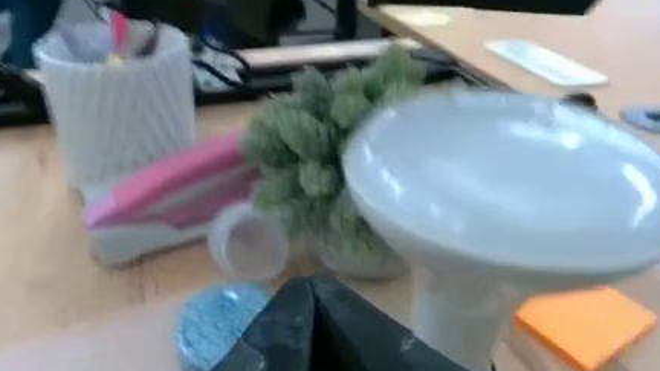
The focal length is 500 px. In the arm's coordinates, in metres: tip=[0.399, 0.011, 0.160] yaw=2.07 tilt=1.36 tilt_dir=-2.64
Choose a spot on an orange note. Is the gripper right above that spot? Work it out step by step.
Orange note: at (587, 322)
Going straight down, the gripper lands: below the picture
Error right in the picture: about 0.189 m
Error up in the picture: about 0.143 m
Picture right, in the arm's axes = (cos(yaw), sin(yaw)) = (cos(2.07), sin(2.07)) = (-0.479, 0.878)
Picture up, in the arm's axes = (-sin(yaw), cos(yaw)) = (-0.878, -0.479)
Move = error right * picture right + error up * picture up = 0.189 * (-0.479, 0.878) + 0.143 * (-0.878, -0.479) = (-0.216, 0.097) m
Goal = tip + move = (0.399, 0.011) + (-0.216, 0.097) = (0.183, 0.108) m
Distance to move = sqrt((-0.216)^2 + 0.097^2) = 0.237 m
Lined up (within 0.02 m)? 0.237 >= 0.02, so no
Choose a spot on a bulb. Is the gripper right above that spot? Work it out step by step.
Bulb: at (511, 176)
Going straight down, the gripper lands: below the picture
Error right in the picture: about 0.057 m
Error up in the picture: about 0.037 m
Picture right, in the arm's axes = (cos(yaw), sin(yaw)) = (cos(2.07), sin(2.07)) = (-0.479, 0.878)
Picture up, in the arm's axes = (-sin(yaw), cos(yaw)) = (-0.878, -0.479)
Move = error right * picture right + error up * picture up = 0.057 * (-0.479, 0.878) + 0.037 * (-0.878, -0.479) = (-0.060, 0.032) m
Goal = tip + move = (0.399, 0.011) + (-0.060, 0.032) = (0.339, 0.043) m
Distance to move = sqrt((-0.060)^2 + 0.032^2) = 0.068 m
Lined up (within 0.02 m)? 0.068 >= 0.02, so no
